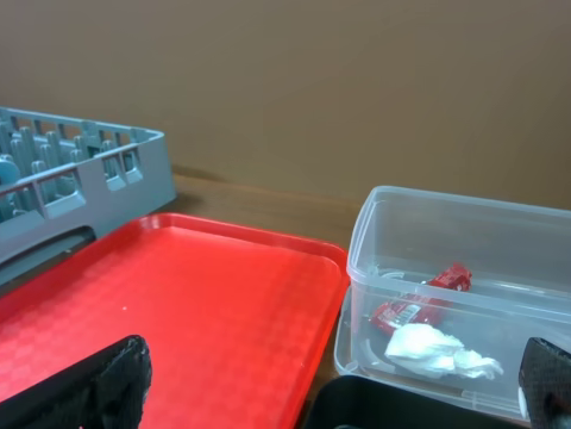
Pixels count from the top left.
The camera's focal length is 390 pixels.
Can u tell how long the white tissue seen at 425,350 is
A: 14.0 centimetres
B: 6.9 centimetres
B: 6.9 centimetres
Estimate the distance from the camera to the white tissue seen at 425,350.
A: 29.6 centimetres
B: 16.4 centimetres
A: 29.6 centimetres
